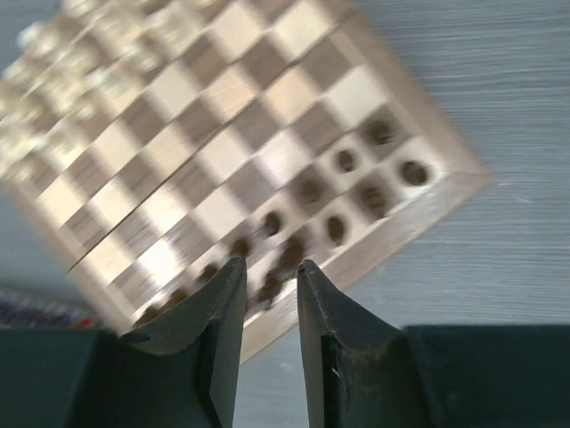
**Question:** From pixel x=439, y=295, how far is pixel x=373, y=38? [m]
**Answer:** roughly 0.190 meters

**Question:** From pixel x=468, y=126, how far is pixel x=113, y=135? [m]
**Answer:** roughly 0.256 meters

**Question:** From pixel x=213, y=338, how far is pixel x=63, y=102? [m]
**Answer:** roughly 0.277 meters

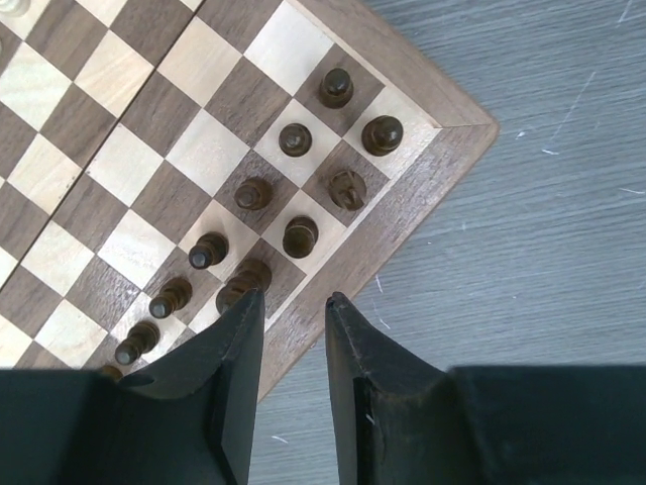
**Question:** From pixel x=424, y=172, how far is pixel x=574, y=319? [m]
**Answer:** roughly 0.123 meters

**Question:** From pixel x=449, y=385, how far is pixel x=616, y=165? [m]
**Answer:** roughly 0.246 meters

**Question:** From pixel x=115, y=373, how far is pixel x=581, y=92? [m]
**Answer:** roughly 0.280 meters

